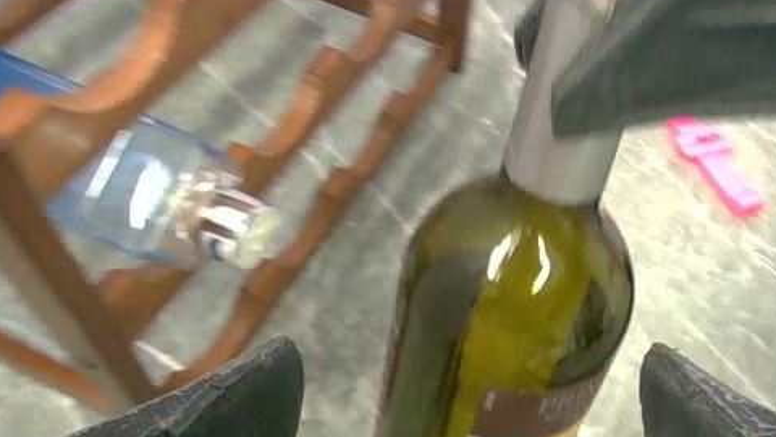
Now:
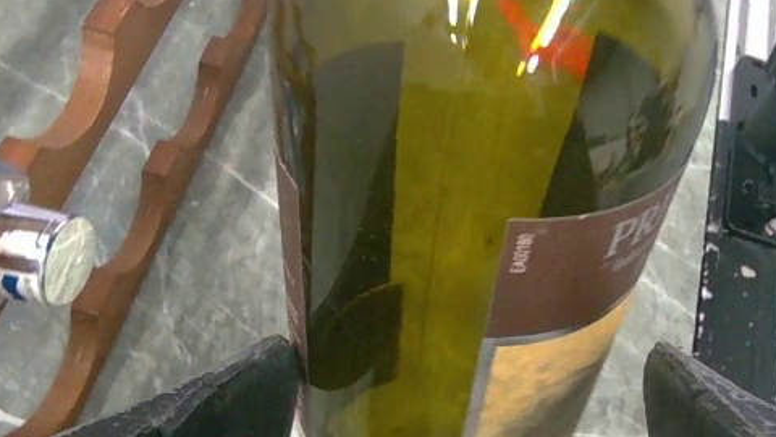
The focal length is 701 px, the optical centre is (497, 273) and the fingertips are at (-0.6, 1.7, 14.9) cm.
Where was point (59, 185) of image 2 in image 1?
[259, 184]
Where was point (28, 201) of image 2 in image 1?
[240, 189]
